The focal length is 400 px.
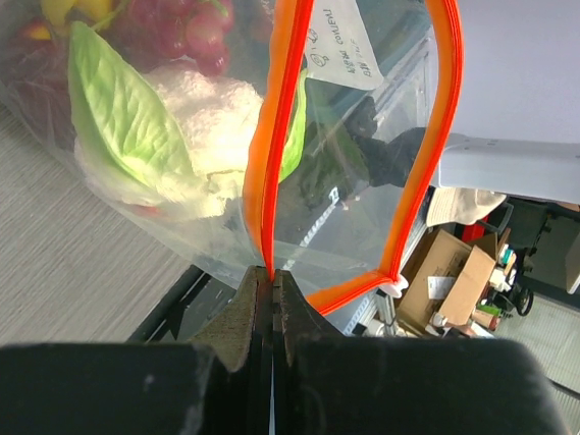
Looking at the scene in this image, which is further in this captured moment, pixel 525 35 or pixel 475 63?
pixel 475 63

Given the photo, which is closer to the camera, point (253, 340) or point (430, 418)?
point (430, 418)

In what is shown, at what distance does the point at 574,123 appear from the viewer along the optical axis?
0.696m

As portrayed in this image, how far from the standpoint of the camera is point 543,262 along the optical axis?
366.8 cm

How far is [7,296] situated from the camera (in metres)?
0.294

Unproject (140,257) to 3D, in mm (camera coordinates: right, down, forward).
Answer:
(-145, 38, 382)

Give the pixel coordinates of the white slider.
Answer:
[392, 286]

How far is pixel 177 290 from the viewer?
1.492ft

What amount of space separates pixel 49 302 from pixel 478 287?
135.3cm

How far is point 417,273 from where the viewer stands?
135.4 centimetres

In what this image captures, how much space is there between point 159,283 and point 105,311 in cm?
6.1

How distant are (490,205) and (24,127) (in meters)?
0.995

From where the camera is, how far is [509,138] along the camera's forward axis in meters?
0.791

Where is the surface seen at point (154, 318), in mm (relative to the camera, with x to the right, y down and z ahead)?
(-151, 113, 441)

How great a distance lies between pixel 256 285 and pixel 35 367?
8.5 cm

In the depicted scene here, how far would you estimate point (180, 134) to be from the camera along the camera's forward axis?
7.60 inches

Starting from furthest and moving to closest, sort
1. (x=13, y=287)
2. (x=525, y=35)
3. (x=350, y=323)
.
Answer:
(x=350, y=323)
(x=525, y=35)
(x=13, y=287)

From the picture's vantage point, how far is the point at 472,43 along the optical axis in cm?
69.2

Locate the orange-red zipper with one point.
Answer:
(280, 128)
